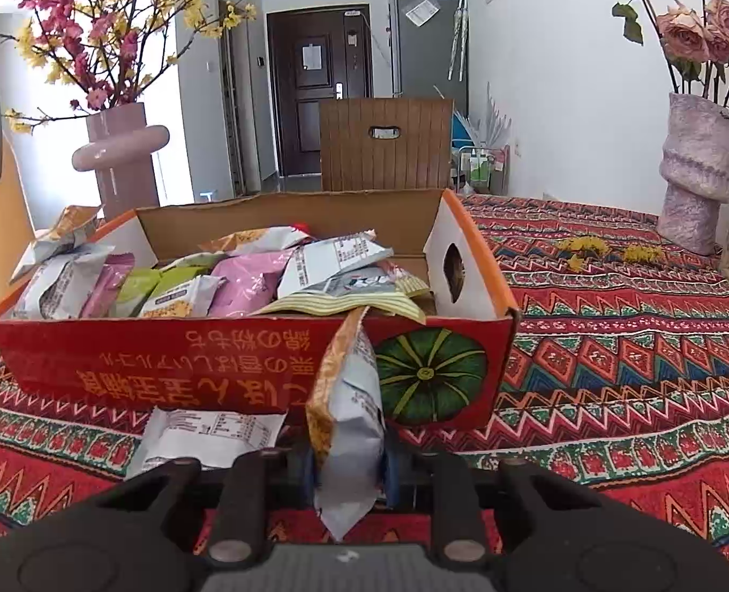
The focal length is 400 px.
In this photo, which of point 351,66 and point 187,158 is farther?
point 351,66

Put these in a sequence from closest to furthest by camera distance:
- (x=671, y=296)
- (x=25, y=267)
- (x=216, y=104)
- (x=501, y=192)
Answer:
(x=25, y=267), (x=671, y=296), (x=501, y=192), (x=216, y=104)

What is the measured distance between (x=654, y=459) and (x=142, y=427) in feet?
0.945

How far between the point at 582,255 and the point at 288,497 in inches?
16.53

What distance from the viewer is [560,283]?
13.43 inches

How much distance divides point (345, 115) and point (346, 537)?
1.158 metres

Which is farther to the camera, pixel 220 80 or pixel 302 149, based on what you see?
pixel 302 149

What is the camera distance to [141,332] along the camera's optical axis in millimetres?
168

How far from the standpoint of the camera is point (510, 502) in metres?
0.074

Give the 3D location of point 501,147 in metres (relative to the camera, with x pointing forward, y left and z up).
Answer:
(1.967, -0.738, 0.815)

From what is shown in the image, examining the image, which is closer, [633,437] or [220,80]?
[633,437]

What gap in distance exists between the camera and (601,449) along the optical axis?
0.172 metres

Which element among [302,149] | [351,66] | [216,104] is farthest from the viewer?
[302,149]

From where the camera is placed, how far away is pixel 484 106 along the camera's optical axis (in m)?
2.246

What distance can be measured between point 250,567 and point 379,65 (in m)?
4.835

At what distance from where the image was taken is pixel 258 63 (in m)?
3.666

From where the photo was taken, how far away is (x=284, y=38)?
12.661ft

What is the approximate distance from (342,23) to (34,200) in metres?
3.682

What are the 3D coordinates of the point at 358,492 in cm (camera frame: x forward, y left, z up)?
(10.7, 0.1, -5.7)

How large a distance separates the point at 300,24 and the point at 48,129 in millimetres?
2932

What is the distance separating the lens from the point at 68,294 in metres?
0.196

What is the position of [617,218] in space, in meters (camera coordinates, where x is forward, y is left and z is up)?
(0.564, -0.423, 0.141)

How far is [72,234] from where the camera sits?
0.200 meters
